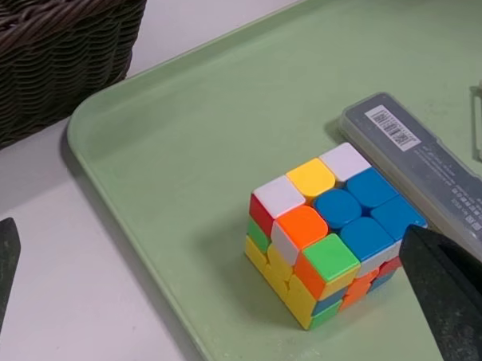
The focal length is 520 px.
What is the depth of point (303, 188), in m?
0.230
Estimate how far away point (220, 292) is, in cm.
26.9
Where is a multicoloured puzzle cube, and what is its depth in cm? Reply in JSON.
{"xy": [330, 220], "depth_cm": 22.1}
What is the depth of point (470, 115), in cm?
31.4
